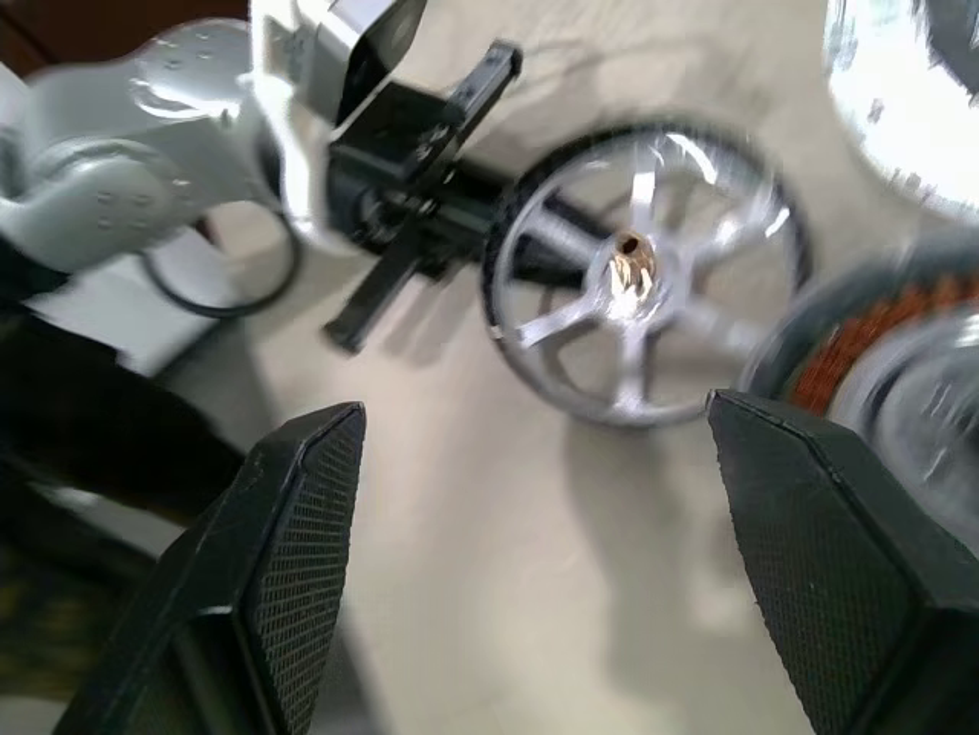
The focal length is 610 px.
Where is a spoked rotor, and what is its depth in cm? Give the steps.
Location: (689, 205)
Edge pixels: (531, 387), (742, 145)
Apparent size = √((742 - 531)² + (387 - 145)²) = 321 px
Physical size ≈ 10.6 cm
Distance from the camera = focal length × physical size / apparent size = 610 × 10.6 / 321 = 20.1 cm
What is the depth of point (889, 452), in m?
0.13
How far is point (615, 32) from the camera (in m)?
0.29
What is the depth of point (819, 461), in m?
0.07
